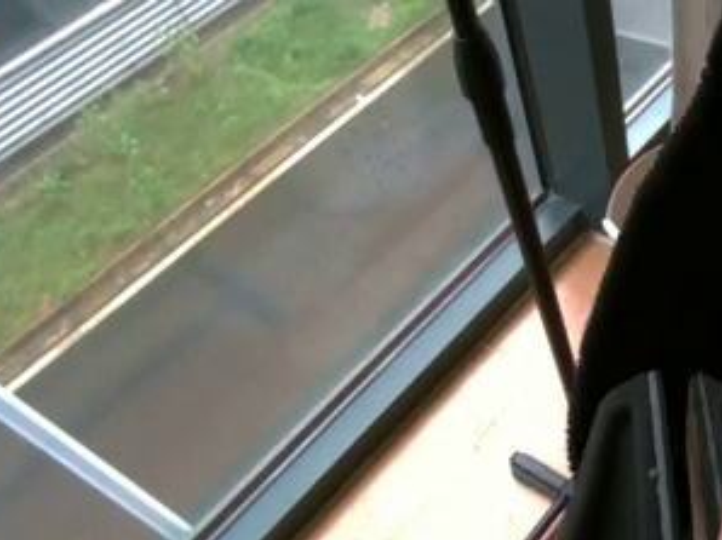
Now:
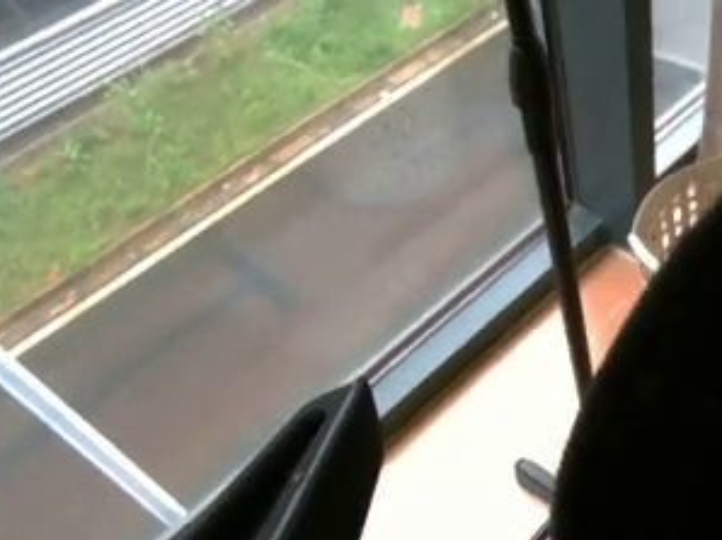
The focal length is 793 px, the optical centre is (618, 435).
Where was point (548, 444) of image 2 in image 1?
[540, 436]
